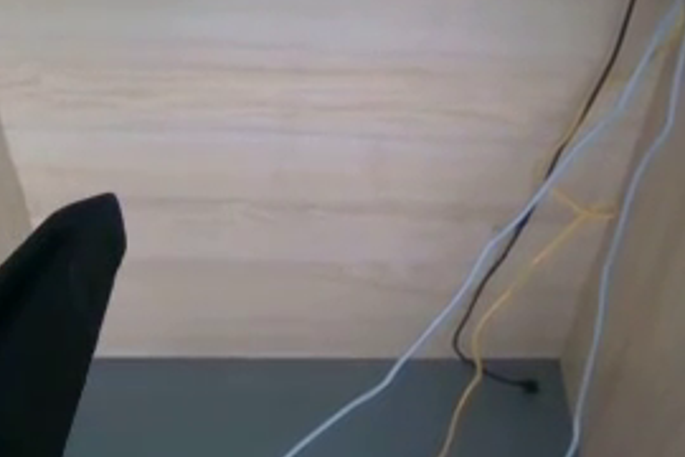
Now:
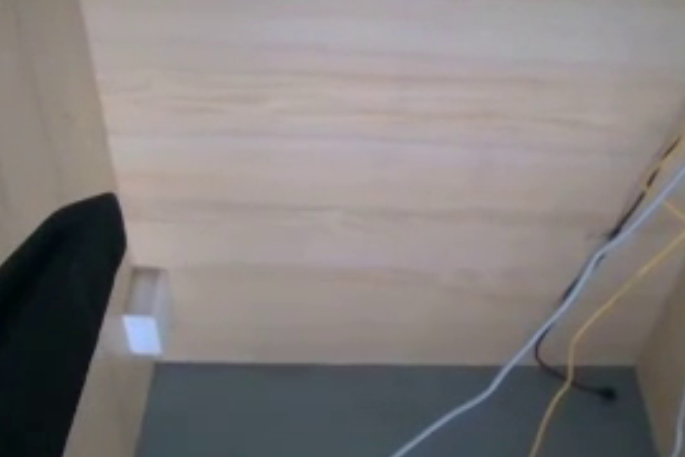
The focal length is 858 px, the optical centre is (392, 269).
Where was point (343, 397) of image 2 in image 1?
[262, 390]
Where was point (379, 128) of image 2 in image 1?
[270, 120]
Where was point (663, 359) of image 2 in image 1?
[577, 350]
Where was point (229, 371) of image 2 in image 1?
[150, 366]
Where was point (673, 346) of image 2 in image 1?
[586, 338]
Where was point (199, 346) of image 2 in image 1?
[117, 340]
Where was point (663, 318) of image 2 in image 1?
[578, 310]
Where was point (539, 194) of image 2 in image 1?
[439, 185]
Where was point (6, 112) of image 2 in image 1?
out of view
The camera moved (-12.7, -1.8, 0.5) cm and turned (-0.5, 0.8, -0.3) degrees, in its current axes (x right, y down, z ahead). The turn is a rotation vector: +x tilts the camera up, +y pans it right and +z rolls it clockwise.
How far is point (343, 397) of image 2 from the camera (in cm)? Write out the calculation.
Match in image 1: (262, 390)
Lens distortion: small
With the camera's turn undone = (262, 390) rotated by (0.5, -0.8, 0.3) degrees = (249, 382)
Parallax in x = 249 − 343 = -94 px
Pixels from centre = 249 − 392 = -143 px
Depth = (focal length × move right − pixels from centre × move ahead) / parallax = (858 × (-12.7) − (-143) × 0.5) / (-94) = (-10896.6 − (-71.5)) / (-94) = -10825.1 / (-94) = 115.2 cm
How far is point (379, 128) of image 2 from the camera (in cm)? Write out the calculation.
Match in image 1: (270, 120)
Lens distortion: small
With the camera's turn undone = (270, 120) rotated by (0.5, -0.8, 0.3) degrees = (258, 111)
Parallax in x = 258 − 379 = -121 px
Pixels from centre = 258 − 392 = -134 px
Depth = (focal length × move right − pixels from centre × move ahead) / parallax = (858 × (-12.7) − (-134) × 0.5) / (-121) = (-10896.6 − (-67)) / (-121) = -10829.6 / (-121) = 89.5 cm
